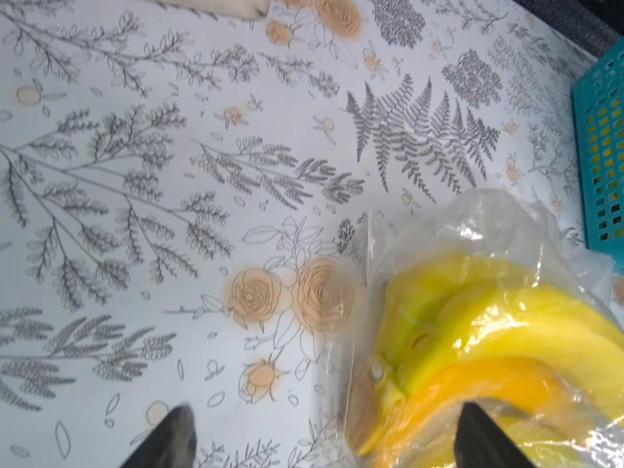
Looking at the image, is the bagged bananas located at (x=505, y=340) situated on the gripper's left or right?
right

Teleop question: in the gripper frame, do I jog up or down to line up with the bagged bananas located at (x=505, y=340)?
down

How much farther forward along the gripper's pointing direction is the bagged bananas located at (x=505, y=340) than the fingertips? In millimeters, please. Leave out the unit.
62

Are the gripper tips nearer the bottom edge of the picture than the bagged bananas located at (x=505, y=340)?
yes

